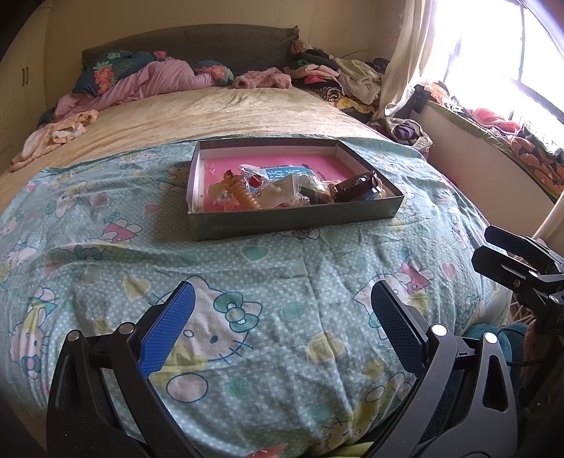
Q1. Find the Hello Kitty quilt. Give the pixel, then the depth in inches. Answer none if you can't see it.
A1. (268, 267), 8.6 inches

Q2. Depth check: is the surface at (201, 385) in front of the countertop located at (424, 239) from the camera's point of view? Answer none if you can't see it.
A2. none

